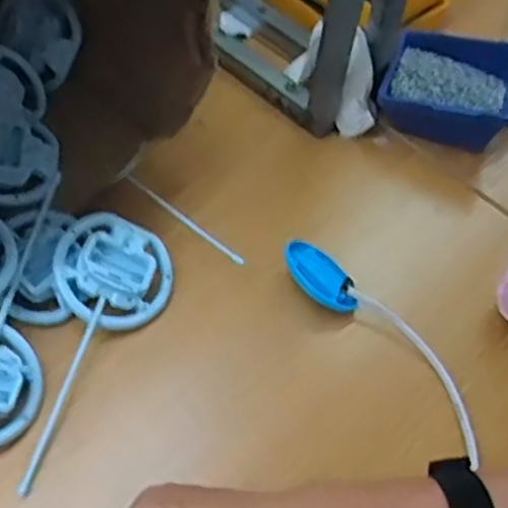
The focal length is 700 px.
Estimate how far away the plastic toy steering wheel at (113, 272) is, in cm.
62.6
